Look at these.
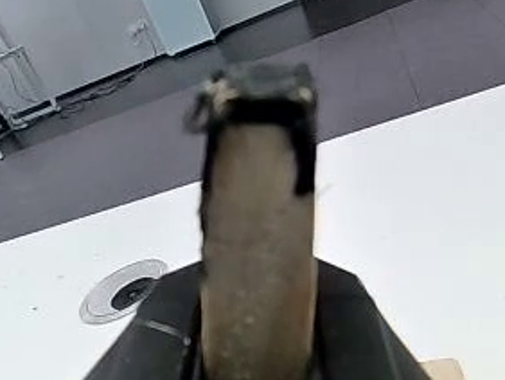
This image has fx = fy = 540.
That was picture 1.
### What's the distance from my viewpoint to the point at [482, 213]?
Around 256 millimeters

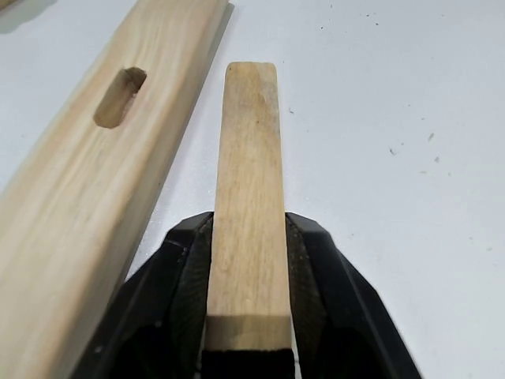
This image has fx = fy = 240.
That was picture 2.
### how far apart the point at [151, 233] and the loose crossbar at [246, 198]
Around 40 millimeters

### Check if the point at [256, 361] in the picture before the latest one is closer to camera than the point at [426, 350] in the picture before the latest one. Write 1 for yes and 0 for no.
1

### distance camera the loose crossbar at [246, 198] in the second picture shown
Around 93 millimeters

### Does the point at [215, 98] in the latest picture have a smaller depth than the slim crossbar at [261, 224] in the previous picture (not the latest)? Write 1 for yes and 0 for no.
0

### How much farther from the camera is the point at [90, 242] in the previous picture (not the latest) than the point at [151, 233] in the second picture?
309 millimeters

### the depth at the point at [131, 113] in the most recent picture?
Around 101 millimeters

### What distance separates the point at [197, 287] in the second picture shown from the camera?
Around 68 millimeters

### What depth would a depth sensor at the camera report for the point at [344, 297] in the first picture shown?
Around 73 millimeters

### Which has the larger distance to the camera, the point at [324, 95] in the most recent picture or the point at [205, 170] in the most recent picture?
The point at [324, 95] in the most recent picture

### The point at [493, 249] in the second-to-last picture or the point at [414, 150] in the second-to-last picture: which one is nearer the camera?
The point at [493, 249] in the second-to-last picture

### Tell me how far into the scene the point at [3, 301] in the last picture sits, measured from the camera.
Around 62 millimeters

